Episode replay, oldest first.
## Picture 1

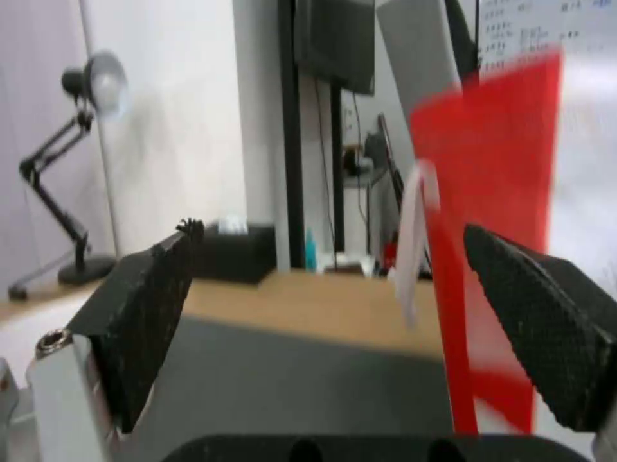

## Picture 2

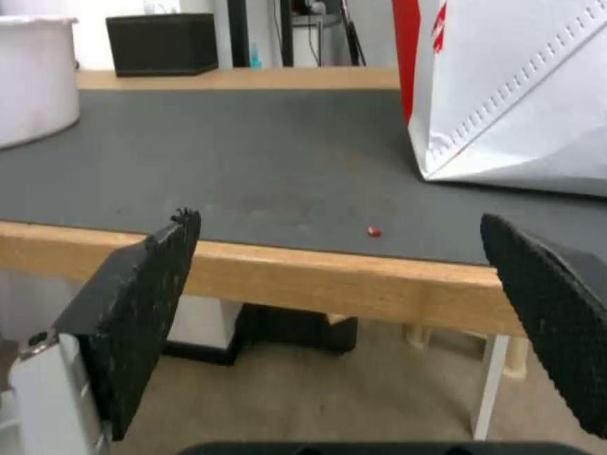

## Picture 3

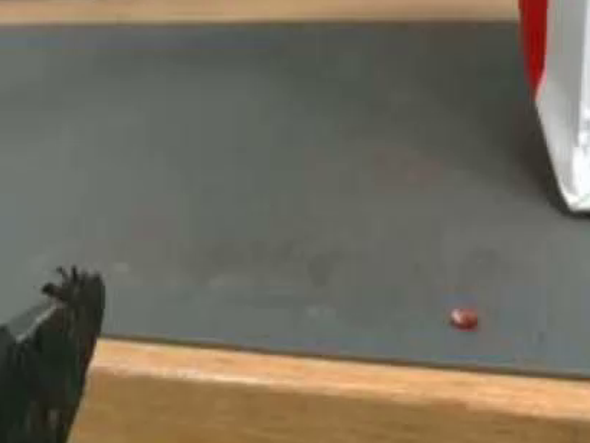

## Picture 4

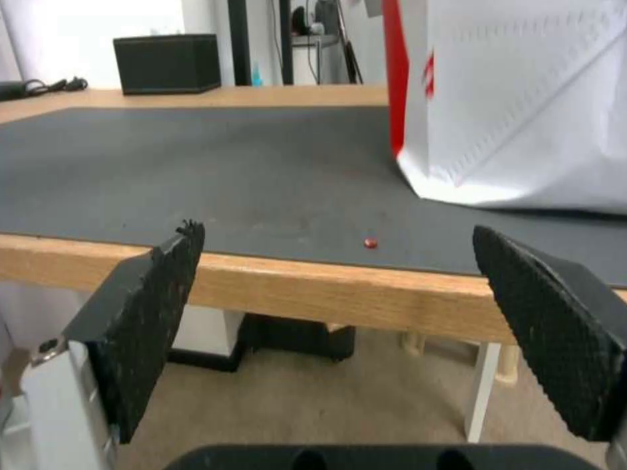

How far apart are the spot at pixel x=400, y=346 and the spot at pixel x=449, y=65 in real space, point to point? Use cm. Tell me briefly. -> Estimated: 110.7 centimeters.
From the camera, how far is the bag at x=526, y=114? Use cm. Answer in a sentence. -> It's 22.1 centimeters away.
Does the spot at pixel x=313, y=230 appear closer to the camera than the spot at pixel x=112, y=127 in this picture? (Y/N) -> Y
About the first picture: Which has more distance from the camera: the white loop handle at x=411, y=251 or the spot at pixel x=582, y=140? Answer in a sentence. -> I think the white loop handle at x=411, y=251.
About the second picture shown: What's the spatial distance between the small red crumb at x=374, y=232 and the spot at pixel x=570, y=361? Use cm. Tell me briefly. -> Best guess: 14.5 centimeters.
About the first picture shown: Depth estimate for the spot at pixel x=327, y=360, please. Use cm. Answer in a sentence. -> I'd say 50.2 centimeters.
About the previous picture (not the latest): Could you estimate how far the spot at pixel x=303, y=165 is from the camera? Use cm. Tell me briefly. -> Depth: 33.0 centimeters.
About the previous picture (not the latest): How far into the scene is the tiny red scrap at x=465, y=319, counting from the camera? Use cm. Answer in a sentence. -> Its depth is about 21.8 centimeters.
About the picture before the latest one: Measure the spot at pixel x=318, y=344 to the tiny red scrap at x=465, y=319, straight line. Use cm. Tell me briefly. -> roughly 4.6 centimeters
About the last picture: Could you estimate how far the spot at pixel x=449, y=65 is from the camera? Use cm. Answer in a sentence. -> It's about 23.1 centimeters away.
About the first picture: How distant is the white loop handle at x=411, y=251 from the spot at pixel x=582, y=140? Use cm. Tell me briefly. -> Estimated: 14.6 centimeters.
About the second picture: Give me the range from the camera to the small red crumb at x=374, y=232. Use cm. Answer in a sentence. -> That's 22.3 centimeters.
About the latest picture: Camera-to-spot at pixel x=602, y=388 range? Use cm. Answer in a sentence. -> The spot at pixel x=602, y=388 sits about 7.2 centimeters away.
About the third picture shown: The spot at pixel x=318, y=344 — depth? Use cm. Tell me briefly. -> 21.7 centimeters or so.
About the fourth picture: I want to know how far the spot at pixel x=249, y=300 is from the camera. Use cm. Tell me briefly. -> Roughly 22.2 centimeters from the viewpoint.
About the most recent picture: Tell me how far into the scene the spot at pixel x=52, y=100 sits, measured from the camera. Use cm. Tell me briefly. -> Roughly 77.0 centimeters from the viewpoint.
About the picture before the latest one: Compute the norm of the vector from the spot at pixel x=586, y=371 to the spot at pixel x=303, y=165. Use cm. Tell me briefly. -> Roughly 16.5 centimeters in a straight line.
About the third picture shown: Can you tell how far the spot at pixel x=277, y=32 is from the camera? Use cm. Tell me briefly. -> Somewhere near 55.7 centimeters.
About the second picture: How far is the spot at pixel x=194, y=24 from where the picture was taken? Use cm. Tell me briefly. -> Depth: 74.3 centimeters.
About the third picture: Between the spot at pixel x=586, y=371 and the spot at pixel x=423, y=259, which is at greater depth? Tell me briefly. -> The spot at pixel x=423, y=259.
